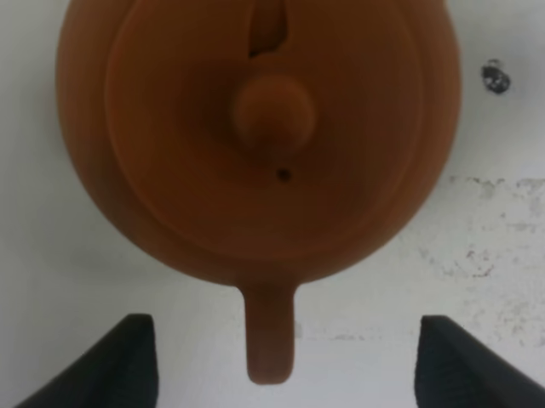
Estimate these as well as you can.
(1) does the surface at [513, 235] sit further than 12 centimeters away from the lens
Return JSON.
Solution: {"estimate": true}
(2) Is the surface at [90, 308] at less than 30 centimeters from the camera? Return JSON.
Solution: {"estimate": true}
(3) Estimate how far from the lens the surface at [166, 387] is. I need it in cm. Return JSON.
Solution: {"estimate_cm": 17.3}
(4) What's the range from the camera to the surface at [520, 240]? I need it in cm. Return JSON.
Solution: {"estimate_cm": 16.7}
(5) Guess how far the surface at [71, 265] is from the lens. I need it in cm. Return JSON.
Solution: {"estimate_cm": 16.2}
(6) I need to know if the surface at [503, 232] is closer than 30 centimeters to the camera. Return JSON.
Solution: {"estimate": true}
